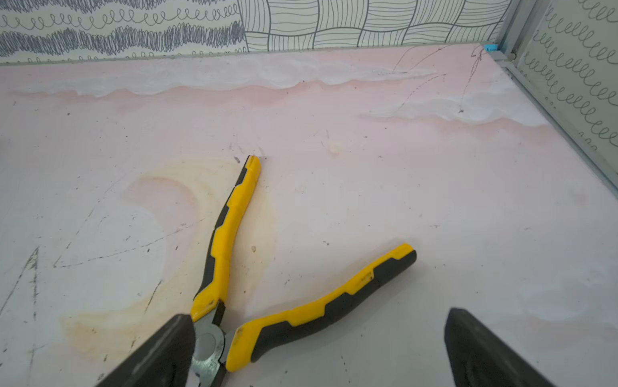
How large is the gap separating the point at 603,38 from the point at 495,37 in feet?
0.441

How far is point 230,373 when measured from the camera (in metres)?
0.153

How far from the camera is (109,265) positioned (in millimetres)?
195

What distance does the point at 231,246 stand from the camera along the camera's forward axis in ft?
0.611

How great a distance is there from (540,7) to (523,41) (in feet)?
0.137

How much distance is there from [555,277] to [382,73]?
9.82 inches

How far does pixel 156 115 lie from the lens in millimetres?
292

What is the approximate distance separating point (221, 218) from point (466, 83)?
30.1 centimetres

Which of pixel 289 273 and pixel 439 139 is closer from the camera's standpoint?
pixel 289 273

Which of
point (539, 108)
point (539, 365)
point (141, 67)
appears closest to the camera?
point (539, 365)

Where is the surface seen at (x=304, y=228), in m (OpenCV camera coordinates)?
(-0.003, 0.024, 0.203)

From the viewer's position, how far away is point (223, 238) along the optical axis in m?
0.182

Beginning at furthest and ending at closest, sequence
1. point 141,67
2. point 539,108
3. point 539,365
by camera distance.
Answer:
point 141,67 > point 539,108 > point 539,365

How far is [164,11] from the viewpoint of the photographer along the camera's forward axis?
1.171 feet

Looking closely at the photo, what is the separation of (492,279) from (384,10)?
0.346m

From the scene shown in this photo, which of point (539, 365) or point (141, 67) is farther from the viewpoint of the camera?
point (141, 67)

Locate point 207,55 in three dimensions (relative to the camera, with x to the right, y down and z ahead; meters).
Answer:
(-0.149, -0.190, 0.386)

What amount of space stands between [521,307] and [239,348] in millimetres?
166

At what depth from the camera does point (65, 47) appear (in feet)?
1.281

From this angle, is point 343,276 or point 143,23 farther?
point 143,23

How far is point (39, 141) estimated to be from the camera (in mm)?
275

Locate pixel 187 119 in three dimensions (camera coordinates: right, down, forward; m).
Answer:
(-0.129, -0.074, 0.286)

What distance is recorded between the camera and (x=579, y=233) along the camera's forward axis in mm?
190
